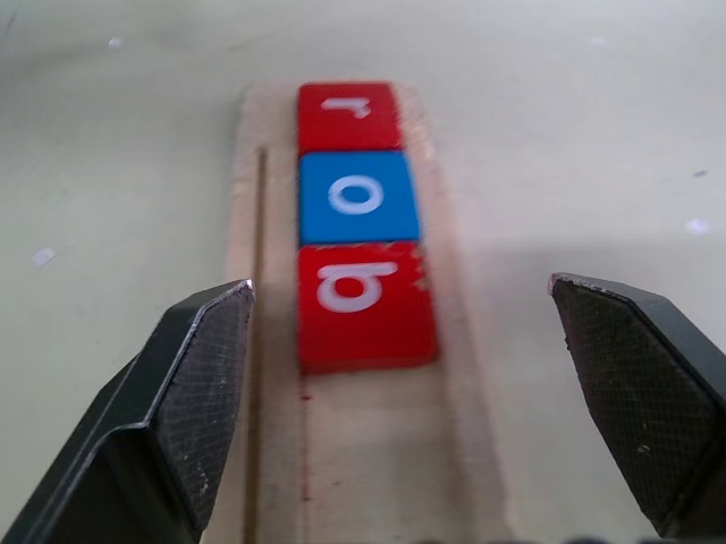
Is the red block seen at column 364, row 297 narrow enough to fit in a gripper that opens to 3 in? Yes.
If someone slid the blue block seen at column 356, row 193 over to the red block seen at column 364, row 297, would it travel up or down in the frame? Down.
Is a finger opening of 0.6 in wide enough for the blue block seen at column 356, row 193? No.
